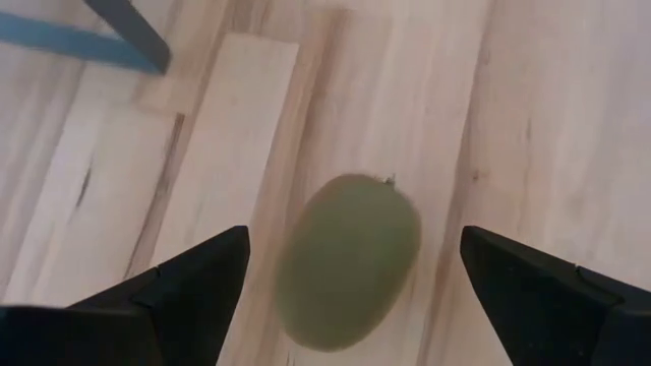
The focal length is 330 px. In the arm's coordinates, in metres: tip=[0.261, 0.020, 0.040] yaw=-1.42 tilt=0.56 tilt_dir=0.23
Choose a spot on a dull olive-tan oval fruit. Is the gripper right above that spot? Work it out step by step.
Dull olive-tan oval fruit: pixel (358, 291)
Spot straight below the gripper: (356, 245)
Error right in the picture ≈ 0.000 m
Error up in the picture ≈ -0.017 m
Picture right, in the arm's axes = (cos(yaw), sin(yaw)) = (cos(-1.42), sin(-1.42)) = (0.150, -0.989)
Picture up, in the arm's axes = (-sin(yaw), cos(yaw)) = (0.989, 0.150)
Move = error right · picture right + error up · picture up = 0.000 · (0.150, -0.989) + (-0.017) · (0.989, 0.150) = (-0.017, -0.003) m
Goal = tip + move = (0.261, 0.020) + (-0.017, -0.003) = (0.244, 0.017) m
Length of the move = √((-0.017)² + (-0.003)²) = 0.017 m
Lined up (within 0.02 m)? 0.017 < 0.02, so yes
